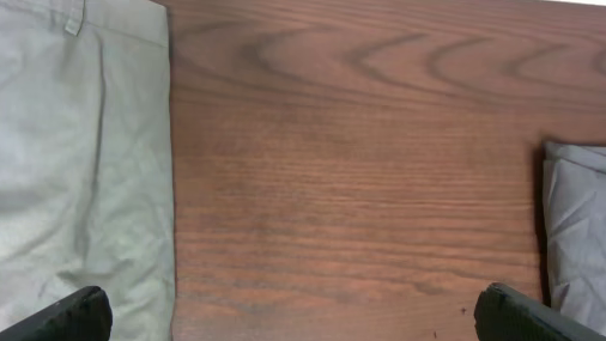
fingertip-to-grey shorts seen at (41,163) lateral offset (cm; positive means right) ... -19.4
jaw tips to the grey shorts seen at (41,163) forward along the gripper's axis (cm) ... 19.5
